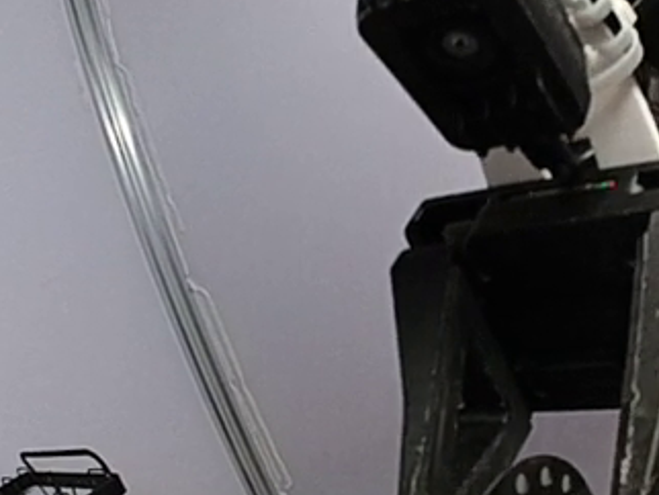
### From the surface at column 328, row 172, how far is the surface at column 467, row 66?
It's about 62.9 cm.

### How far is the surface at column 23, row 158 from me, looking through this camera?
80.0 cm from the camera.

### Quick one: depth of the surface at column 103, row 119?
Somewhere near 91.1 cm.

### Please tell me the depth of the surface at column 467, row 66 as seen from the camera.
Close to 13.8 cm.

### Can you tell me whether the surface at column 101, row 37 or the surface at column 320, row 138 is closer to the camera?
Looks like the surface at column 320, row 138.

